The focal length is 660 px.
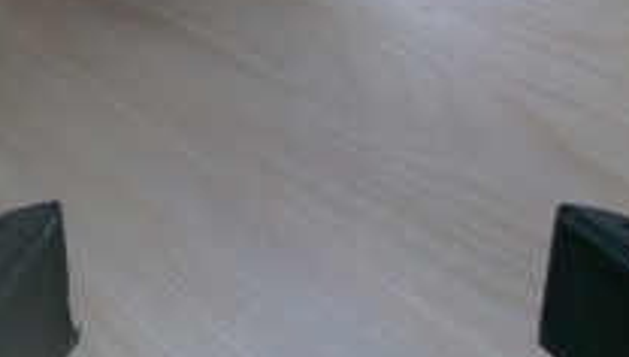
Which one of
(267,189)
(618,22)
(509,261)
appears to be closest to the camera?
(509,261)

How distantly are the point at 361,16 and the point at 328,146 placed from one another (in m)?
0.059

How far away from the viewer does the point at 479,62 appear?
20.8 cm

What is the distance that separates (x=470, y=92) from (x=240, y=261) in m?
0.085

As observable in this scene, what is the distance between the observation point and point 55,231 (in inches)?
3.59

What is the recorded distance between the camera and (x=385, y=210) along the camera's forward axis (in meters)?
0.177

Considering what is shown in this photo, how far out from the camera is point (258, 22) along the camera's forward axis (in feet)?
0.766

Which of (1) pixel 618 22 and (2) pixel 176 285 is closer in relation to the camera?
(2) pixel 176 285

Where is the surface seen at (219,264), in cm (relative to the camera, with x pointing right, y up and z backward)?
(-2.5, -2.3, -17.1)

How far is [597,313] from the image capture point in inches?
3.53

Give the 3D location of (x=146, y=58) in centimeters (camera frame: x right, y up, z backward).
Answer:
(-5.9, 4.2, -22.8)

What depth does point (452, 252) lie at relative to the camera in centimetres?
16.6

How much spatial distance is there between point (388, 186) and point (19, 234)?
0.113 meters

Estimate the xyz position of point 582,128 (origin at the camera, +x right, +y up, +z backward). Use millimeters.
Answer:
(72, 13, -187)

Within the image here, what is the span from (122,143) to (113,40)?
0.178ft

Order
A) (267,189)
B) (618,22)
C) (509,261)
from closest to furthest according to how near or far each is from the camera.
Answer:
(509,261) < (267,189) < (618,22)

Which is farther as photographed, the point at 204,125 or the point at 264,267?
the point at 204,125

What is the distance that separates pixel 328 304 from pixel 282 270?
15 millimetres

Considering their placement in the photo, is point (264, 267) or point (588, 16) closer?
point (264, 267)

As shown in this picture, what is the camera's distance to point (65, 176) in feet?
0.646

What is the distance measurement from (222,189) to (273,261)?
0.030 metres

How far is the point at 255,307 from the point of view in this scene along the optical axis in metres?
0.162

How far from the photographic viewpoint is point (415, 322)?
6.11 inches
